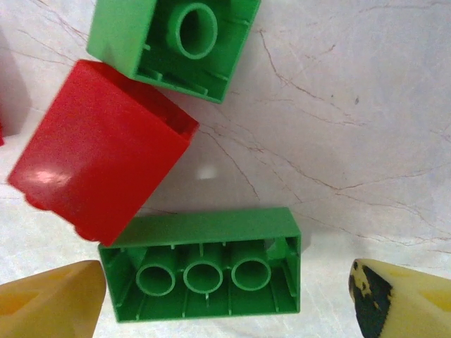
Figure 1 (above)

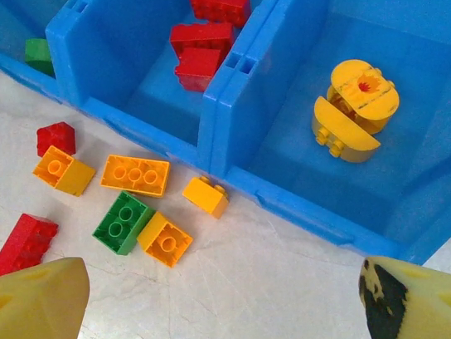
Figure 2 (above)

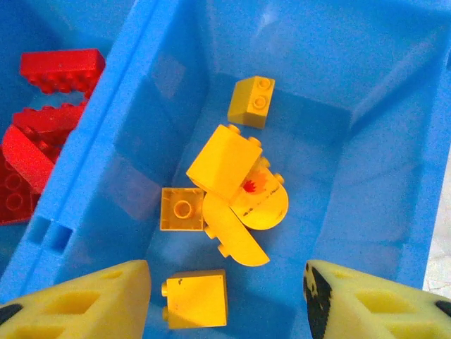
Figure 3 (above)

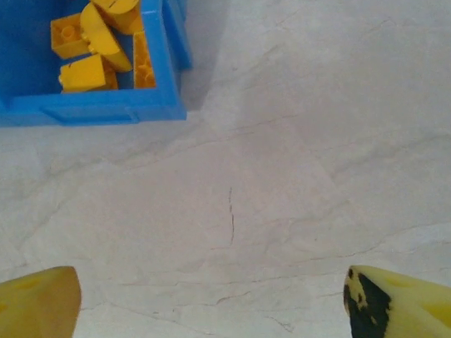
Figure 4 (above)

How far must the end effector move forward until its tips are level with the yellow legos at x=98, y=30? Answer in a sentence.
The axial distance from the jaws to the yellow legos at x=98, y=30 is 24.4 centimetres.

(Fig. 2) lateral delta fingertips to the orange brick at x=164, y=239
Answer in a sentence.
With respect to the gripper tips, the lateral displacement of the orange brick at x=164, y=239 is 4.8 centimetres to the left.

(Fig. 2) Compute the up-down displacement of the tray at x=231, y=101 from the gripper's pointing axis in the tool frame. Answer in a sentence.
In the end effector frame, the vertical misalignment between the approach axis and the tray at x=231, y=101 is 1.0 centimetres up.

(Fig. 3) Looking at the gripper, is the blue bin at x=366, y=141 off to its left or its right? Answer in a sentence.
To reach the blue bin at x=366, y=141, the hand has to go right.

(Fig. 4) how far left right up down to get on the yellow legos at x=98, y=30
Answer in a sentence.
For the TCP to aim directly at the yellow legos at x=98, y=30, the required in-plane correction is 9.9 centimetres to the left and 4.8 centimetres up.

